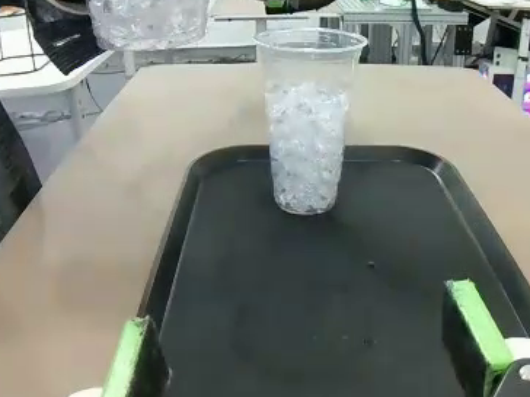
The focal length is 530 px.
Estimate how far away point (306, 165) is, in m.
0.43
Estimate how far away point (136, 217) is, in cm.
45.4
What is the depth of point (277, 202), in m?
0.47
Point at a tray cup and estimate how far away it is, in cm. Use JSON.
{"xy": [309, 127], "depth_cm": 41.3}
